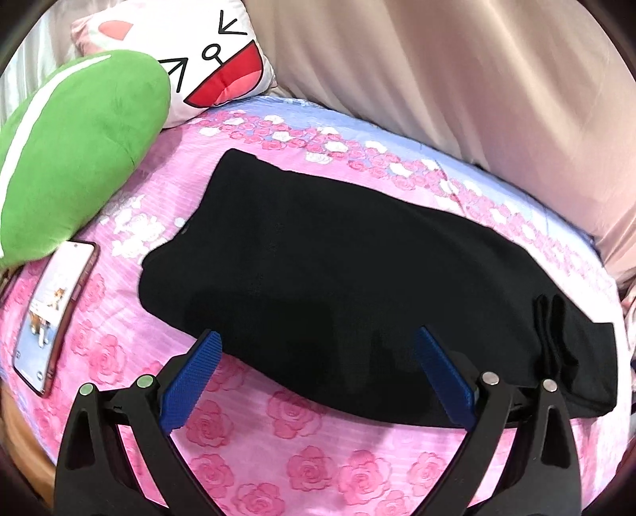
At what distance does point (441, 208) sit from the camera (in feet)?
0.96

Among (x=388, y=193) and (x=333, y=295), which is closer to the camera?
(x=333, y=295)

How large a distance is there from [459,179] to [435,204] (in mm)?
135

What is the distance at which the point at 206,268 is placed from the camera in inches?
6.23

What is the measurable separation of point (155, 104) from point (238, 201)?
17.6cm

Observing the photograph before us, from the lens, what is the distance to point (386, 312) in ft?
0.54

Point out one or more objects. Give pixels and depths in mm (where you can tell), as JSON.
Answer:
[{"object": "beige curtain", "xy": [457, 79], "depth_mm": 270}, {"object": "white cartoon-face pillow", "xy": [207, 60]}, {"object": "phone", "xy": [56, 314]}, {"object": "pink rose bedsheet", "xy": [302, 461], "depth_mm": 107}, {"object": "green cushion", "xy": [76, 151]}]

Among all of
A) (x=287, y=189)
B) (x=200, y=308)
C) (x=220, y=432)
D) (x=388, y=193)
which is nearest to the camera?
(x=220, y=432)

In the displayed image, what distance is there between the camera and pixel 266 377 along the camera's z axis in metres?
0.14

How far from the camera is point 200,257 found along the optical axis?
6.41 inches

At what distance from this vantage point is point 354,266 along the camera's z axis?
0.18 metres

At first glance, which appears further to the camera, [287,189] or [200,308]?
[287,189]

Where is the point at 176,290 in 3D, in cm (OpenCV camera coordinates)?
(-9.4, 2.0, 14.5)

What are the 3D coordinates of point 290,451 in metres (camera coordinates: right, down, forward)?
(-0.015, 0.111, 0.110)

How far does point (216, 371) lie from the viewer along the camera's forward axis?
0.13m

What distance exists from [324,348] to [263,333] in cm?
3.9

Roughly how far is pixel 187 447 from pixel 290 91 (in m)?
0.58

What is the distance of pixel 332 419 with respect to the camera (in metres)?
0.13
